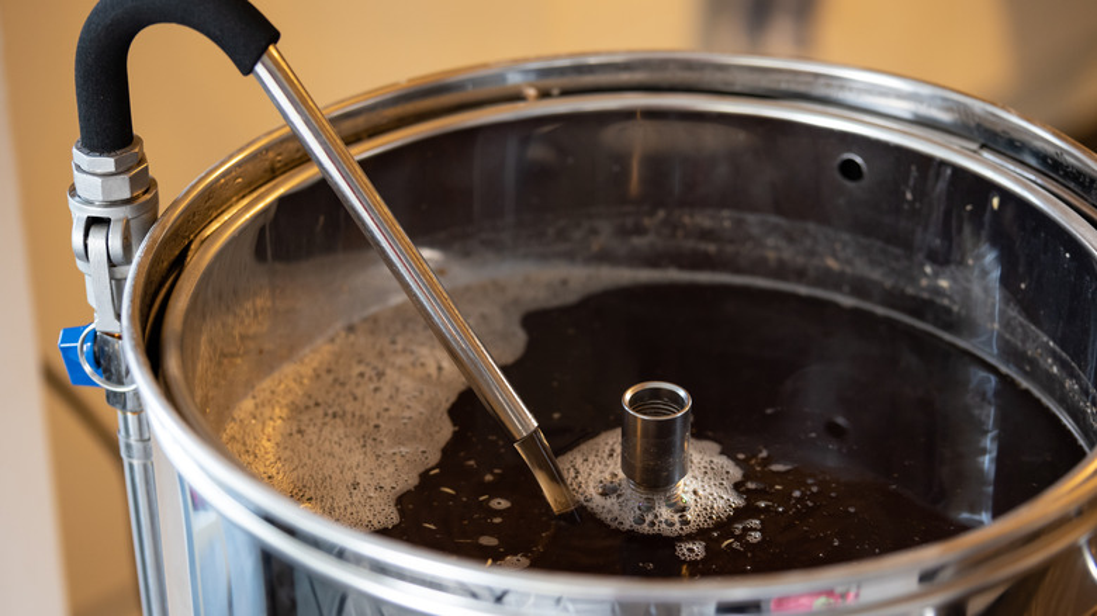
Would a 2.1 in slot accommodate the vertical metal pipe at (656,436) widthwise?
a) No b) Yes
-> b
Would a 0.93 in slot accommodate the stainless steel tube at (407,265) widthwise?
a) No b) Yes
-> b
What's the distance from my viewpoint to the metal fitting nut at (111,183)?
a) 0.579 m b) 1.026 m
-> a
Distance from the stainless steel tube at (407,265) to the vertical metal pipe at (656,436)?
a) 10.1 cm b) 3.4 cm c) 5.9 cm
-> a
